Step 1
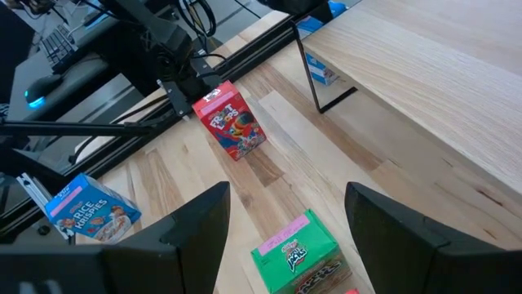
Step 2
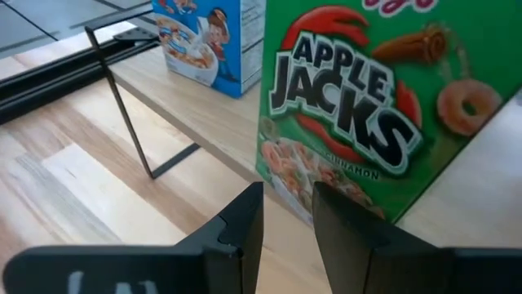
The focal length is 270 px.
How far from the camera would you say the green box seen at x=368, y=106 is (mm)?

80

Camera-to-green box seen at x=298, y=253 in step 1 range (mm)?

233

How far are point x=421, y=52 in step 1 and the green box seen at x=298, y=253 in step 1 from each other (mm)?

239

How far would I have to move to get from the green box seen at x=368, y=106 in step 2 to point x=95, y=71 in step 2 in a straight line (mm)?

490

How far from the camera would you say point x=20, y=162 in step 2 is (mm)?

320

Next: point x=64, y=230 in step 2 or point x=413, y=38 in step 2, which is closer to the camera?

point x=413, y=38 in step 2

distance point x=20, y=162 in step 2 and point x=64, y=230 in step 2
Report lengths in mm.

127

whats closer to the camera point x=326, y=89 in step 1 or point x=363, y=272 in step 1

point x=363, y=272 in step 1

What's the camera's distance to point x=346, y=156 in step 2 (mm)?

95

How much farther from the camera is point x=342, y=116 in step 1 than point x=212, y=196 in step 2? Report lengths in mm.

145

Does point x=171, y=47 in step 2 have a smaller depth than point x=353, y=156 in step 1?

Yep.

